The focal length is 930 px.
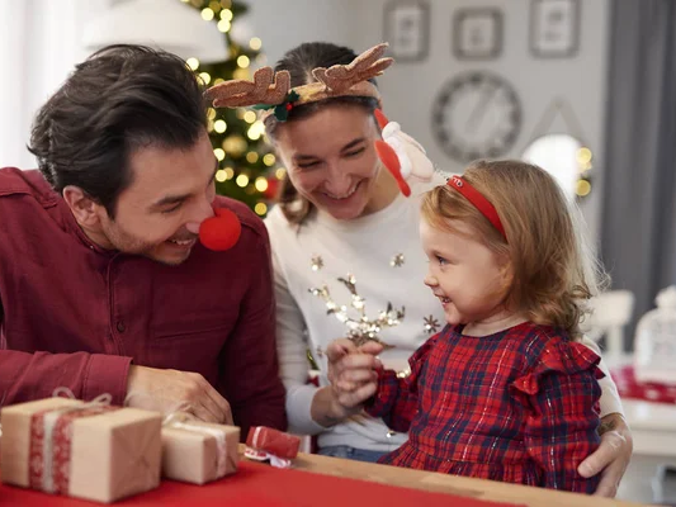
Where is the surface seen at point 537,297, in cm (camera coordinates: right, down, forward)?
(33, 7, 154)

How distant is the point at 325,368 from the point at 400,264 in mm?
279

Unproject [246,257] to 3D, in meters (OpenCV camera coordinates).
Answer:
(-0.18, 0.01, 1.80)

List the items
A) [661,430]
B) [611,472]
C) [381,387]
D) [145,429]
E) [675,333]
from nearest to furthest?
[145,429] < [611,472] < [381,387] < [661,430] < [675,333]

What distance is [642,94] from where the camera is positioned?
6.16 metres

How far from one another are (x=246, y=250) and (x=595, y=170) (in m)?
4.85

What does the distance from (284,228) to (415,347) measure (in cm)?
41

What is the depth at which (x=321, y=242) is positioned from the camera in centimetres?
203

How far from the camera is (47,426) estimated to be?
3.36 ft

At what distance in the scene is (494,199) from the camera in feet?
5.00

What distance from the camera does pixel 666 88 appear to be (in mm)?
6130

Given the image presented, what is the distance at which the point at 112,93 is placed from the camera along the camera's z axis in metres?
1.50

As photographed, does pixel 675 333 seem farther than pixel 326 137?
Yes

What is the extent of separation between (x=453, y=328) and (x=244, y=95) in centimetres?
56

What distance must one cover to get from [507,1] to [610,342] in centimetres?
302

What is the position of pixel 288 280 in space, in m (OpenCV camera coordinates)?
(-0.11, 0.06, 2.03)

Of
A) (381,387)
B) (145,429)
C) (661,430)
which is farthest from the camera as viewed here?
(661,430)

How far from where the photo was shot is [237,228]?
1.58 meters

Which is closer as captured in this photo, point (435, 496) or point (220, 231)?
point (435, 496)

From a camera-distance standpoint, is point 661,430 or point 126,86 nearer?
point 126,86

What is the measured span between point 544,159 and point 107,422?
5.47 metres

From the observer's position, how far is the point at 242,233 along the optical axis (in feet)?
5.95

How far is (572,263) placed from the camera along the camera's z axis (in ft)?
5.13
